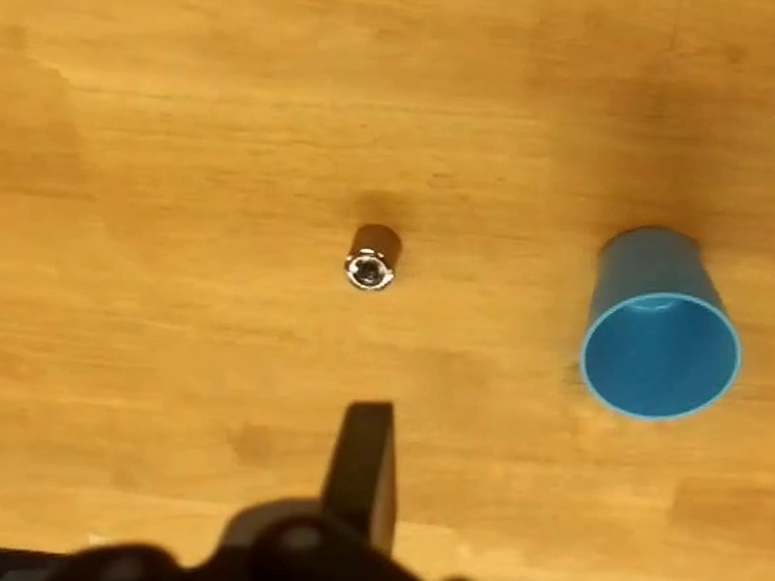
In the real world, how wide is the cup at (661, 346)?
7.3 centimetres
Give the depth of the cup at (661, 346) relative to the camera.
52.0 centimetres
